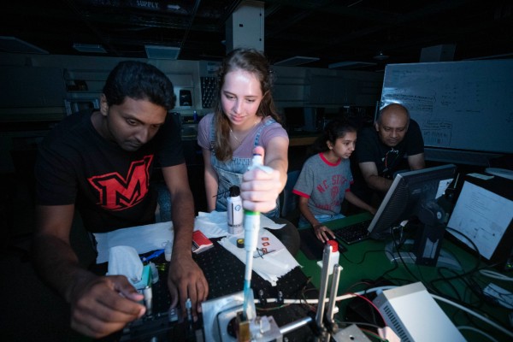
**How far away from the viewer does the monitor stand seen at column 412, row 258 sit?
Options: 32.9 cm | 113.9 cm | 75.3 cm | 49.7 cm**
113.9 cm

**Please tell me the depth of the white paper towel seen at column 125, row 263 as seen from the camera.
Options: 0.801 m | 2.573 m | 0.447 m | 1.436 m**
0.801 m

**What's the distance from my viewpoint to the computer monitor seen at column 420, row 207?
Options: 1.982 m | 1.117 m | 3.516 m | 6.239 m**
1.117 m

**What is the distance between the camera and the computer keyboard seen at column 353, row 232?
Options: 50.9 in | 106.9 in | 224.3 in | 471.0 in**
50.9 in

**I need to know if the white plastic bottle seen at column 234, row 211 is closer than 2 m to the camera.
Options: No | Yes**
Yes

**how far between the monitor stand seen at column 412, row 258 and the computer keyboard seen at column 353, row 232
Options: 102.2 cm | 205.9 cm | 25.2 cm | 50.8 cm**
25.2 cm

